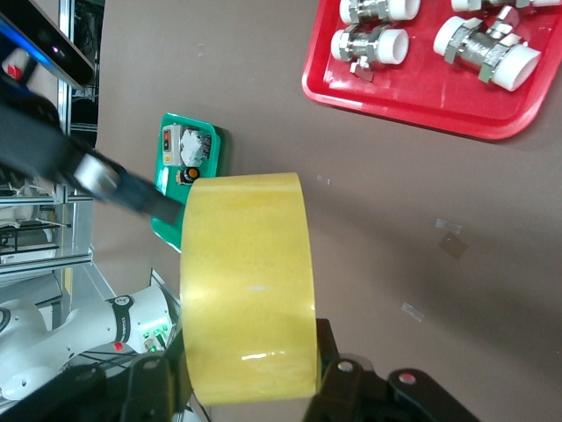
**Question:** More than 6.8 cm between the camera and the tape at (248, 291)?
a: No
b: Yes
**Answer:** b

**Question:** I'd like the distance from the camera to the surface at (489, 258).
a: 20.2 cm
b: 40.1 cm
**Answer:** b

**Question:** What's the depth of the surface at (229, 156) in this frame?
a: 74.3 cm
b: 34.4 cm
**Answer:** a

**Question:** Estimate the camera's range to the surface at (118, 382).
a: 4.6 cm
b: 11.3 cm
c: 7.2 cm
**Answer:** b

